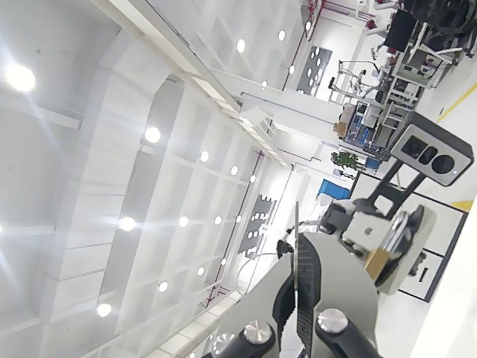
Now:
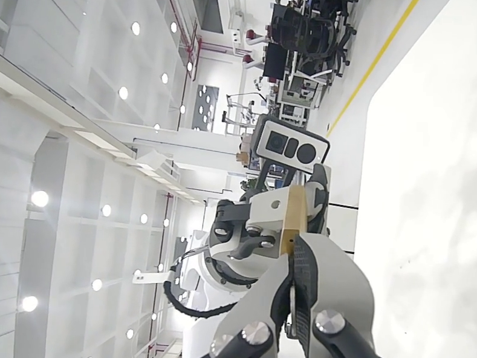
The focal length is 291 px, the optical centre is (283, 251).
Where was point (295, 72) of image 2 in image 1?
[419, 46]
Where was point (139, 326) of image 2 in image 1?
[210, 266]
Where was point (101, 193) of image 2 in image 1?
[203, 140]
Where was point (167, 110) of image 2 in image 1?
[277, 68]
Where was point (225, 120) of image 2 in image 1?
[331, 86]
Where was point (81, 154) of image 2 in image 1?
[193, 100]
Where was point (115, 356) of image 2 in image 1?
[185, 287]
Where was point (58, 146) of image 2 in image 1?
[176, 89]
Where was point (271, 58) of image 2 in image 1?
[397, 27]
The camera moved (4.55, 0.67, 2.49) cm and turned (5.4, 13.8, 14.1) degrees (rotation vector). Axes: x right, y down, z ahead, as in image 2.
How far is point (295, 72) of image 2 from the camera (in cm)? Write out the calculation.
Match in image 1: (419, 46)
Lens distortion: too large to triangulate
Estimated depth ≈ 447.2 cm
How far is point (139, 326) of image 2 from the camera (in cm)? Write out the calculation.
Match in image 1: (210, 266)
Lens distortion: too large to triangulate
Estimated depth ≈ 619.7 cm
